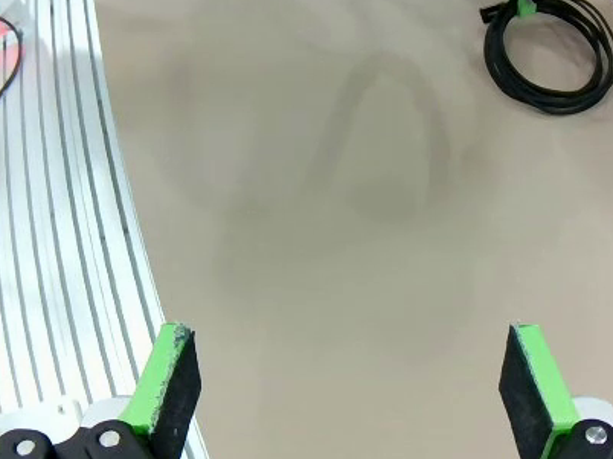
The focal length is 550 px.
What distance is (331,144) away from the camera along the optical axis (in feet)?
1.616

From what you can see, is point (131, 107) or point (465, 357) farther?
point (131, 107)

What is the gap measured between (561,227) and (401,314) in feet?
0.545

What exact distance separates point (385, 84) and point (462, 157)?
10.7cm

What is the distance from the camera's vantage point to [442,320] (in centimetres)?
42.4

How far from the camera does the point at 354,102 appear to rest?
0.510 meters

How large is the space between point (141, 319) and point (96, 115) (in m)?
0.296

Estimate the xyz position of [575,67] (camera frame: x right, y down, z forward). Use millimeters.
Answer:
(288, -171, 521)

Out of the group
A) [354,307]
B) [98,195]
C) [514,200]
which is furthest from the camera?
[98,195]

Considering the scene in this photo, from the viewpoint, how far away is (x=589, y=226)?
0.449 meters

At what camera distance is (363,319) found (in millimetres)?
428

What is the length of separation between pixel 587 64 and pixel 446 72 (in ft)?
0.548

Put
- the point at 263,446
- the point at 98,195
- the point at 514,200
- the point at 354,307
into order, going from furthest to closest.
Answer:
1. the point at 98,195
2. the point at 514,200
3. the point at 354,307
4. the point at 263,446

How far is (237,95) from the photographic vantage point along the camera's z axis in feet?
1.704

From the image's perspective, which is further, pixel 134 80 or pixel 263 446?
pixel 134 80

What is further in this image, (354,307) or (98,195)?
(98,195)

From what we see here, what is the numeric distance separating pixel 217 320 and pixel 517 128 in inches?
12.86

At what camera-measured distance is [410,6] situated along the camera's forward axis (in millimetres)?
561

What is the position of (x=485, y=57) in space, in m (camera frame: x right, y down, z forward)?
(0.181, -0.173, 0.515)

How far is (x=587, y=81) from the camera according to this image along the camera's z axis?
0.514m

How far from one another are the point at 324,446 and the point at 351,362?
6.8 centimetres

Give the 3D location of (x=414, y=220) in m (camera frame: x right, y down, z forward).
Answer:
(0.091, -0.007, 0.459)

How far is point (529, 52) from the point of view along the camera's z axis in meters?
0.531
